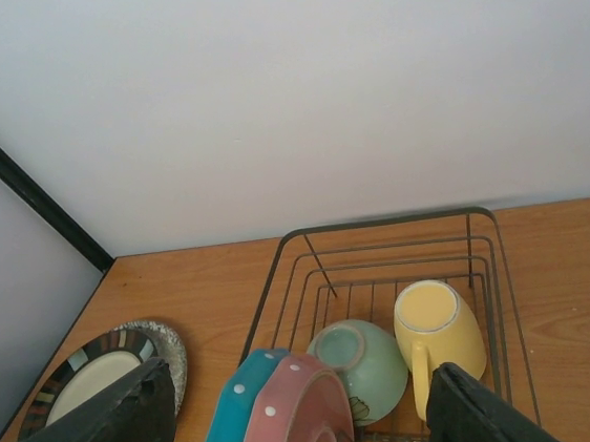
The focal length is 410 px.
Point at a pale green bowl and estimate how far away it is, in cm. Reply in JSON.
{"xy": [365, 369], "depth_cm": 40.9}
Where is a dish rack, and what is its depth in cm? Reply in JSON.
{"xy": [381, 221], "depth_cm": 63.2}
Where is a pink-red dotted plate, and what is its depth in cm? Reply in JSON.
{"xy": [297, 426], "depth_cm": 28.9}
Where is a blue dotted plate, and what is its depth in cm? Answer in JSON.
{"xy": [234, 416], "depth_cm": 28.5}
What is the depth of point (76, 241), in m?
0.85
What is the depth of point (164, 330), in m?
0.63
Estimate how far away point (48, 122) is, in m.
0.65
